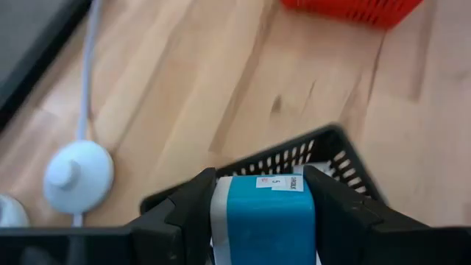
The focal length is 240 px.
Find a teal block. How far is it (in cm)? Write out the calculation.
Position in the image: (268, 216)
Endpoints: (210, 217), (314, 215)
Size in the image = sqrt((314 - 210)**2 + (217 - 215)**2) = 104 px
Physical size ~ 3.3 cm
Depth = focal length * physical size / size in the image = 240 * 3.3 / 104 = 7.6 cm
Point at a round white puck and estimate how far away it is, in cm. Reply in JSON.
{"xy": [78, 167], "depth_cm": 21.9}
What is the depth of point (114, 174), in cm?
23.0
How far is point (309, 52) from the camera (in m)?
0.26
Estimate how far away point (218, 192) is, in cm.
8.2
